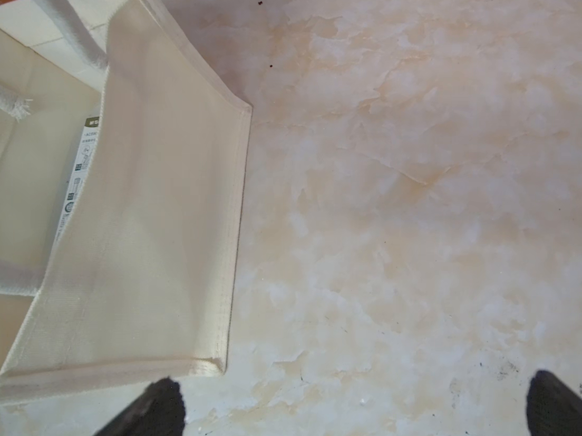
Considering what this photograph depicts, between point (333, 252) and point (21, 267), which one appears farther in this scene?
point (333, 252)

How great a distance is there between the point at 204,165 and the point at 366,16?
0.24m

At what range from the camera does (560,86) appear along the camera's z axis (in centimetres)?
30.0

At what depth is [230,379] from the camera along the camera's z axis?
31.0cm

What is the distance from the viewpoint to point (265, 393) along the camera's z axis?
0.983 feet

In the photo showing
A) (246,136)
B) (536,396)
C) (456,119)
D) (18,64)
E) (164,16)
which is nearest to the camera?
(536,396)

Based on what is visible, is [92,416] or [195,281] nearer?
[195,281]

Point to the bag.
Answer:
(145,220)

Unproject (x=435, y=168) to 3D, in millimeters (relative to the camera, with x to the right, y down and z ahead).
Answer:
(137, -44, 313)

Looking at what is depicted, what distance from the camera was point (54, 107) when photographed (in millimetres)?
306

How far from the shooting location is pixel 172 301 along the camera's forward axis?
27.6 cm

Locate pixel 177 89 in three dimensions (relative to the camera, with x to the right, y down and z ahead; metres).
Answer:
(-0.082, -0.091, 0.283)

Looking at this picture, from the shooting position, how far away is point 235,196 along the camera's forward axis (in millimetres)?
350

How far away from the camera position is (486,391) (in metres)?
0.26

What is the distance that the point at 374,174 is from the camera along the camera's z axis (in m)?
0.33

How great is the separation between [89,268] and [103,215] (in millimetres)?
28

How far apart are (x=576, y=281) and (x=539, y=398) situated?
0.799 feet

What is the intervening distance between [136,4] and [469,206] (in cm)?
28.8
